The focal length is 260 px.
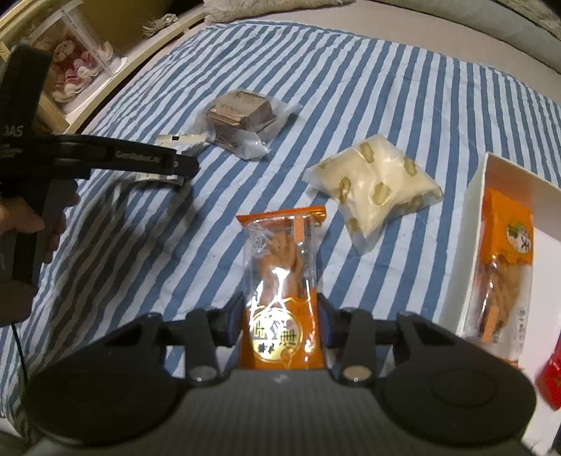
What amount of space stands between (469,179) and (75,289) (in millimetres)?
360

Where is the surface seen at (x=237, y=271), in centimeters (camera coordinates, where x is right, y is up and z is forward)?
(-3.0, -2.1, 17.5)

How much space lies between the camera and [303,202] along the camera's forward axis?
0.629 ft

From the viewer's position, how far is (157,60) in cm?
32.9

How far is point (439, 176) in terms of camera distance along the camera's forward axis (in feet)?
0.58

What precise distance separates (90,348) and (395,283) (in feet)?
0.53

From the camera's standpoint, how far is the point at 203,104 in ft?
0.85

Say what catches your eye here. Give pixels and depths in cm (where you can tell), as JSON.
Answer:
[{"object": "white box", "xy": [473, 196]}, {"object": "red packet", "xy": [551, 379]}, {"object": "orange snack packet", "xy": [281, 302], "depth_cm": 11.7}, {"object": "pale yellow pouch", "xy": [373, 182], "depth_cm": 16.5}, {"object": "clear doll case", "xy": [77, 67]}]

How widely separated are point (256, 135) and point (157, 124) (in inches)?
5.55

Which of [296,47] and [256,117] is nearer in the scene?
[256,117]

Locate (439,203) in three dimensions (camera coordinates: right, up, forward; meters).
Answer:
(0.118, 0.027, 0.167)

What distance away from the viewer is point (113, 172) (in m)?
0.23

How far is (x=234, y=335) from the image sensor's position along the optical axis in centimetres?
10.0

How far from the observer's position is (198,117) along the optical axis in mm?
237

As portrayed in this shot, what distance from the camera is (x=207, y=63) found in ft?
0.96

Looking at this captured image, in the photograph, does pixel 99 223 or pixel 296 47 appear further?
pixel 296 47

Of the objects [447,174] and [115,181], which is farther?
[115,181]

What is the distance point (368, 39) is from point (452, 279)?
1.134ft
